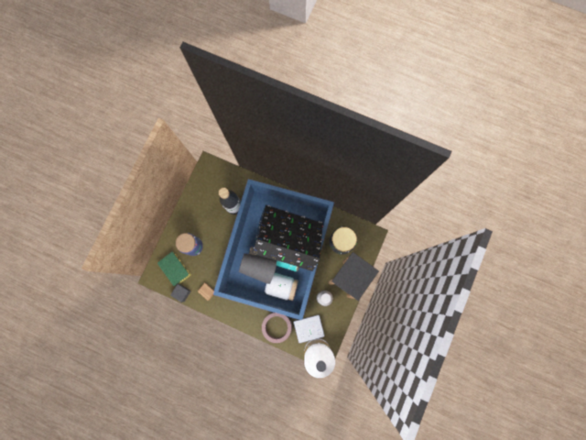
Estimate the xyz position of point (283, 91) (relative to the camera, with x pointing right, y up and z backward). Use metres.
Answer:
(-0.025, 0.337, -1.156)

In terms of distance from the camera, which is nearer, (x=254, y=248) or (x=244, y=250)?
(x=254, y=248)

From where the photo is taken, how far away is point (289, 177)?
204.3 cm

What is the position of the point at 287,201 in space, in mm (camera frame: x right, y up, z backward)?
(-22, 68, -1600)

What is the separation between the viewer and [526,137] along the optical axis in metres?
2.565

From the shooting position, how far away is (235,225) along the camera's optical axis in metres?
1.471

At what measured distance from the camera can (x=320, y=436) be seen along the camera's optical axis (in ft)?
7.639

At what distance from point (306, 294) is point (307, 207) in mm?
330

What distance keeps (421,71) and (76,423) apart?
2.775 meters

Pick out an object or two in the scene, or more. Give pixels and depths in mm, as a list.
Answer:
- jar [342, 240]: 1478 mm
- cup [258, 267]: 1404 mm
- bottle [230, 201]: 1434 mm

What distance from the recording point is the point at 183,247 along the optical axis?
1462 mm

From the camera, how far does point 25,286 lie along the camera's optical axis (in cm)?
248.7

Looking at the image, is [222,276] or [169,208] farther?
[169,208]

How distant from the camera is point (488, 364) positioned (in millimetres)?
2369

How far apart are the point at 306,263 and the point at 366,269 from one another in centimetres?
18.6

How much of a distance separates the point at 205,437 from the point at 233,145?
1549 millimetres

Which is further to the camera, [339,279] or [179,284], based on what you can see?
[179,284]

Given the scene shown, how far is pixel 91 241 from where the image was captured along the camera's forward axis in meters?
2.520
